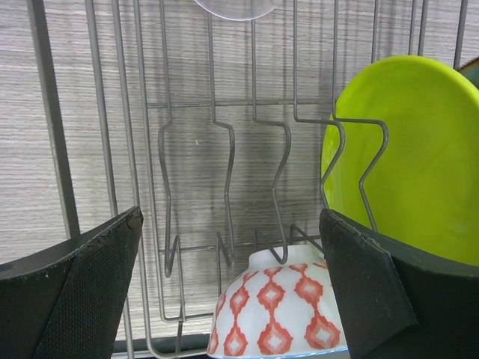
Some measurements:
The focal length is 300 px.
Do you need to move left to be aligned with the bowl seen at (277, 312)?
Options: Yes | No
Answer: No
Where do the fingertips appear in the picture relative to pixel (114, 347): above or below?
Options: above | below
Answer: above
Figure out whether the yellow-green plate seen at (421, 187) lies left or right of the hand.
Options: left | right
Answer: right
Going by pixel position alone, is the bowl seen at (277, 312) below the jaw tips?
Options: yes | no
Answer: yes
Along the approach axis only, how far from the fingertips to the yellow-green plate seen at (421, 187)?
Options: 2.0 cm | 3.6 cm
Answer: 2.0 cm
